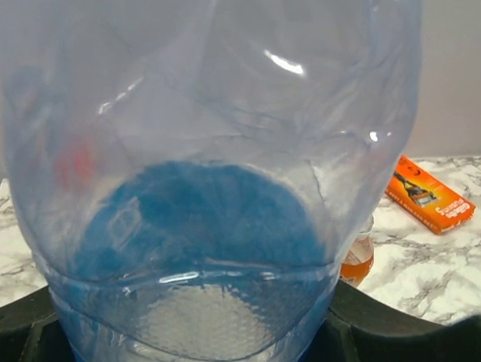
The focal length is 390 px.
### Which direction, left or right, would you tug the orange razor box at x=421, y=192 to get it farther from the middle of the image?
right

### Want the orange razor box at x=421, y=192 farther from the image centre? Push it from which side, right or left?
left

